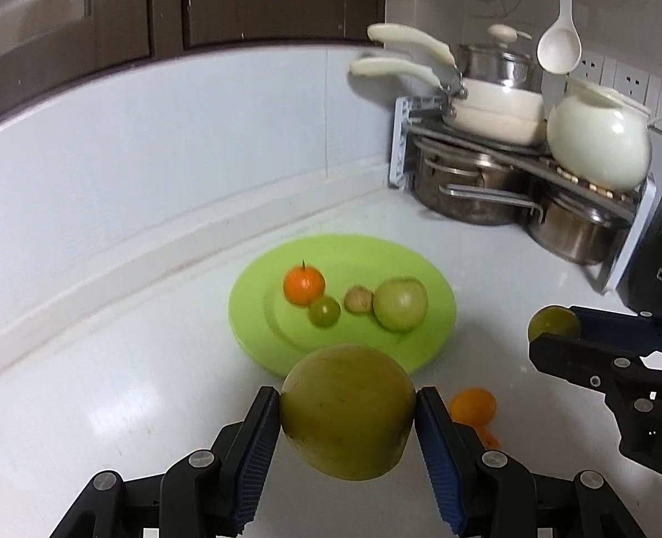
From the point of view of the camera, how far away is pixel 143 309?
34.3cm

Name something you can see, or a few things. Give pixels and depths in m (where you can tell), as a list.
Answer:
- green plate (407,358)
- white ladle (560,49): 0.336 m
- large yellow-green pear (349,412): 0.094 m
- black knife block (651,266)

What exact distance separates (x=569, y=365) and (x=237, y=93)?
1.345ft

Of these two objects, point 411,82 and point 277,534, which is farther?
point 411,82

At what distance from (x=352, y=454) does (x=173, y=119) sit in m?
0.372

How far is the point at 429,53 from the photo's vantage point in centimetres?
40.4

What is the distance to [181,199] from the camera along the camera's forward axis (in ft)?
1.241

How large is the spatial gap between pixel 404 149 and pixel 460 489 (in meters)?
0.547

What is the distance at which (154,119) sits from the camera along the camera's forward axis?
0.311 m

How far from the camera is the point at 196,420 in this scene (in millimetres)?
236

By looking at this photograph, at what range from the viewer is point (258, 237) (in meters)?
0.460

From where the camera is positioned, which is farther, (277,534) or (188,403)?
(188,403)

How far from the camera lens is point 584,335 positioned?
5.26 inches

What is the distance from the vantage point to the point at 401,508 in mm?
180

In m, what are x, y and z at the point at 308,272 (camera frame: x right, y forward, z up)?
(-0.021, 0.326, -0.003)

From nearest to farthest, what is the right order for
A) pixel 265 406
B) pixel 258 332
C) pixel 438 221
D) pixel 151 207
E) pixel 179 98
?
1. pixel 265 406
2. pixel 258 332
3. pixel 179 98
4. pixel 151 207
5. pixel 438 221

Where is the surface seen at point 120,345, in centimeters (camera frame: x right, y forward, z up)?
(-21.9, 29.9, -7.2)

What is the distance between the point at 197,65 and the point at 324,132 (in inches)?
8.39
